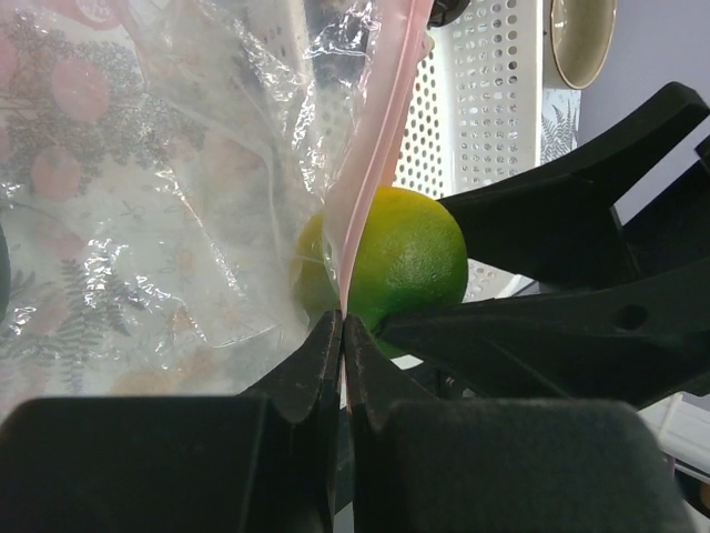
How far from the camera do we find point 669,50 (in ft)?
1.822

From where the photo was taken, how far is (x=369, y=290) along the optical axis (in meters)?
0.159

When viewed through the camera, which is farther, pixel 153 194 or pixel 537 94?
pixel 537 94

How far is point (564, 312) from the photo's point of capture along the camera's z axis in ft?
0.435

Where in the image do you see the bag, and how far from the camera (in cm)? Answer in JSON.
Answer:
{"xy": [166, 222], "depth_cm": 28.0}

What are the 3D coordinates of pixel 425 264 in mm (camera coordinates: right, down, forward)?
(29, -2, 161)

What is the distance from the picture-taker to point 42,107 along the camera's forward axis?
225mm

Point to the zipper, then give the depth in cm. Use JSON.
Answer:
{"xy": [372, 167], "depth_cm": 15.3}

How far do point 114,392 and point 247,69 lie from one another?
0.232 m

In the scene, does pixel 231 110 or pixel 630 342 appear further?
pixel 231 110

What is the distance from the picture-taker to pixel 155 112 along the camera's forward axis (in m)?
0.260

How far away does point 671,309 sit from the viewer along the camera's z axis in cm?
11.6

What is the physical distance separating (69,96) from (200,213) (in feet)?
0.318

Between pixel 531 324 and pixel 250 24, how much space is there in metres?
0.261

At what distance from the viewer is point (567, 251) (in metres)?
0.203

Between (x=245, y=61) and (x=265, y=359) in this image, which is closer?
(x=245, y=61)

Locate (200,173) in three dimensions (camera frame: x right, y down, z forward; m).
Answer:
(-0.096, -0.064, 0.287)

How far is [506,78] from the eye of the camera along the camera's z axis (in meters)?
0.375

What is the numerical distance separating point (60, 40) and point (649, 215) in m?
0.293
